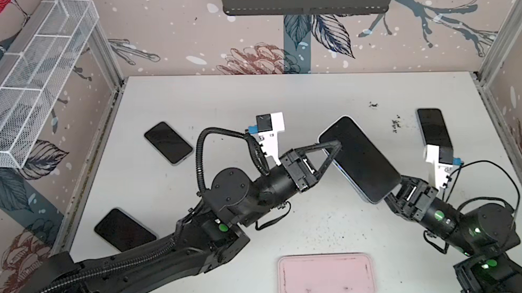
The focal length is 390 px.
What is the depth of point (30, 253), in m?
0.860
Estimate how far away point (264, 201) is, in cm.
62.1
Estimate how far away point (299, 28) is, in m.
1.173
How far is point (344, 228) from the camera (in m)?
0.922
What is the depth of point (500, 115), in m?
1.211
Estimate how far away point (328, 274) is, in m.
0.822
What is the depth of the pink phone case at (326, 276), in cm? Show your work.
True size: about 20.5 cm
Edge pixels: (277, 278), (374, 274)
Size in pixels = sqrt((374 - 277)^2 + (278 - 274)^2) = 97 px
Distance = focal length * true size / size in pixels = 390 * 20.5 / 97 = 82.4 cm
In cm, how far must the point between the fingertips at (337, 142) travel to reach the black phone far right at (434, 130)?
57.2
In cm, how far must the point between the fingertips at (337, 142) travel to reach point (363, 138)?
4.6
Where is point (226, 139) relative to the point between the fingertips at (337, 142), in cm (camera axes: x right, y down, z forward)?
-18.9, -0.6, 0.2
